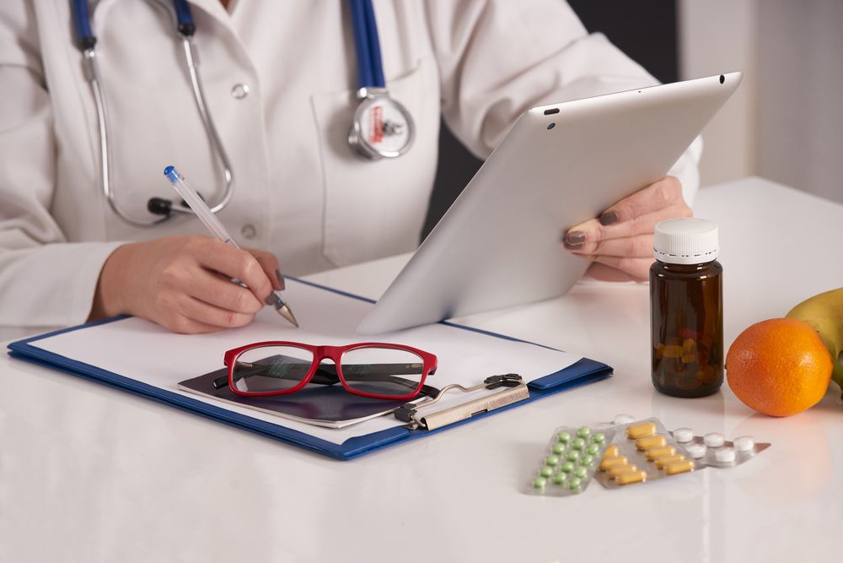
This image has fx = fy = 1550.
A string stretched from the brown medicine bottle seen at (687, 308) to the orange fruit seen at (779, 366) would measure seven centimetres.
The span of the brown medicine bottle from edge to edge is four centimetres.
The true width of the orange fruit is six centimetres.
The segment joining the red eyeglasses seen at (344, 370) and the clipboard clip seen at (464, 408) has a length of eight centimetres.
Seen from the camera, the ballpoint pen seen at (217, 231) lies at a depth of one hundred twelve centimetres.
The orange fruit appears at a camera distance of eighty-seven centimetres.
